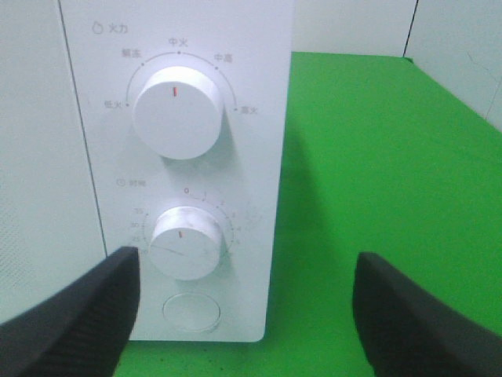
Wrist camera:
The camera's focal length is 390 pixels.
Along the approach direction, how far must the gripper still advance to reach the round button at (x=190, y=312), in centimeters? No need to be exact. 9 cm.
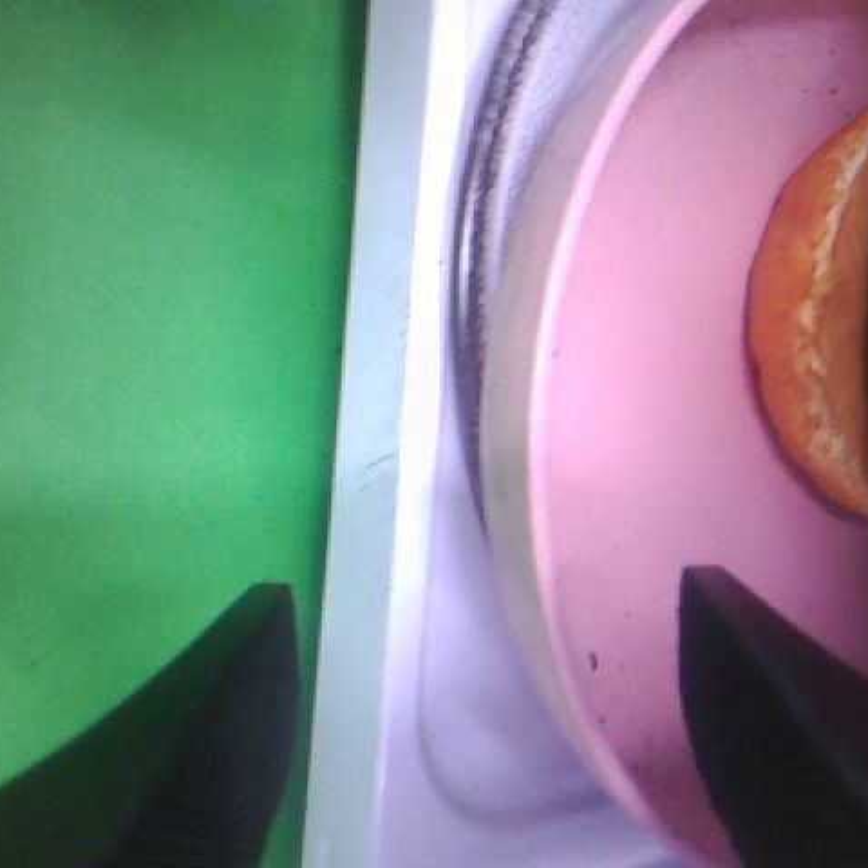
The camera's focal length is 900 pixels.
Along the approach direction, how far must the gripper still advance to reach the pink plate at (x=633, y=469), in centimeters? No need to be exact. 8 cm.
